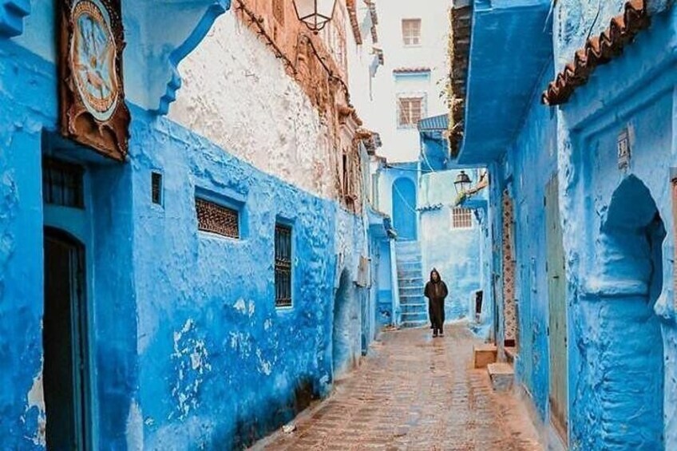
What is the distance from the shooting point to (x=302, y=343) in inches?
398

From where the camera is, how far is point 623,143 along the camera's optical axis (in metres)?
4.40

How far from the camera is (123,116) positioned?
201 inches

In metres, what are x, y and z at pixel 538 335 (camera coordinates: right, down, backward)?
(2.14, 1.18, -8.32)

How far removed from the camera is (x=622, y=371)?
15.5ft

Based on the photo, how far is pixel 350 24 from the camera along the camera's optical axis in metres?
18.5

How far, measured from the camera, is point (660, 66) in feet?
11.5

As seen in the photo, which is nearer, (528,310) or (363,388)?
(528,310)

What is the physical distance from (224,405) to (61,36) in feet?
12.6

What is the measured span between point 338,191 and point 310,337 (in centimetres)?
341

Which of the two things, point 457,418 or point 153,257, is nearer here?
point 153,257

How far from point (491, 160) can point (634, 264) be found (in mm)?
8375

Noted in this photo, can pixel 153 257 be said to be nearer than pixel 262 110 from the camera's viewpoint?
Yes

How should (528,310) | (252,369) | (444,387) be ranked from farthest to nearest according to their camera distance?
1. (444,387)
2. (528,310)
3. (252,369)

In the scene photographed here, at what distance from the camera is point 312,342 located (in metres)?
10.6

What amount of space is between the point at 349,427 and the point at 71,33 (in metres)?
6.11

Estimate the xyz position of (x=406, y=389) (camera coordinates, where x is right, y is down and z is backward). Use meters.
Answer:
(1.07, 2.56, -12.16)

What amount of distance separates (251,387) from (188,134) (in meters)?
2.85

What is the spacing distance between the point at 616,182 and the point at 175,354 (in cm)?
346

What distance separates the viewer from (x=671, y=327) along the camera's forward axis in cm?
347

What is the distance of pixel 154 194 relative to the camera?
5.77m

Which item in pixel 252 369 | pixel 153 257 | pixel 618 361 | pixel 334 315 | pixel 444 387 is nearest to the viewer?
pixel 618 361

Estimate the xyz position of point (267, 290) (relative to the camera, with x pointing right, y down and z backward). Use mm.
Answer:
(-785, 728, -8648)
